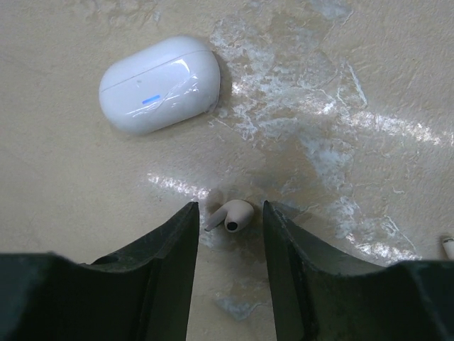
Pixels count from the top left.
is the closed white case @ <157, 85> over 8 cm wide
no

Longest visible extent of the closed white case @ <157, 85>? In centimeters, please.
6.5 cm

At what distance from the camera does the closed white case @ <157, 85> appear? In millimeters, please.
134 mm

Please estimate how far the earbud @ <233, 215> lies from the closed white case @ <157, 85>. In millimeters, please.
74 mm

